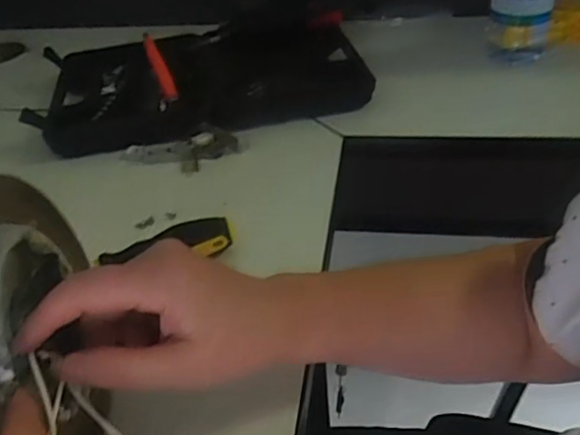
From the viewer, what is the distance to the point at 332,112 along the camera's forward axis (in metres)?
0.595

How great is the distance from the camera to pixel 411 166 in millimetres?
576

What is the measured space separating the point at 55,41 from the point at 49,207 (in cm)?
56.8

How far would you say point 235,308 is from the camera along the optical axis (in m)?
0.270

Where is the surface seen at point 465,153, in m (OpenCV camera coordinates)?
(0.166, -0.060, 0.559)

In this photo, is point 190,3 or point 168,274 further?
point 190,3

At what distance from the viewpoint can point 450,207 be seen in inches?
24.55

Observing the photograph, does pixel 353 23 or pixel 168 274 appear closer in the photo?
pixel 168 274

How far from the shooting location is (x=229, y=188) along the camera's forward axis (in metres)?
0.570

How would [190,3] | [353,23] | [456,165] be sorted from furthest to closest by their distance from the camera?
[190,3]
[353,23]
[456,165]

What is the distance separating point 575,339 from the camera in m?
0.322

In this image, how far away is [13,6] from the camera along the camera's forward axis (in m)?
0.922

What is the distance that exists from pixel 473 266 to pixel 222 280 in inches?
7.24

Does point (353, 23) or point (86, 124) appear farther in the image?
point (353, 23)

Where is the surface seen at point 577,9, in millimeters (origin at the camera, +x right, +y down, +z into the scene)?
(314, -228, 653)

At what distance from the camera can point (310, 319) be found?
0.968 feet

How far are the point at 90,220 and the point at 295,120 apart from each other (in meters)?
0.232

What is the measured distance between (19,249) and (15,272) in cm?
1.2

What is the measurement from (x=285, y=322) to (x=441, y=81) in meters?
0.448

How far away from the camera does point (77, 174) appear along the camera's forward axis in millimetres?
568

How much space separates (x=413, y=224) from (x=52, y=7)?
27.22 inches

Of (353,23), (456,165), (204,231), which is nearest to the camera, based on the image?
(204,231)

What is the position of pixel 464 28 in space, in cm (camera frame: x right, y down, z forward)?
(20.6, -22.4, 69.9)
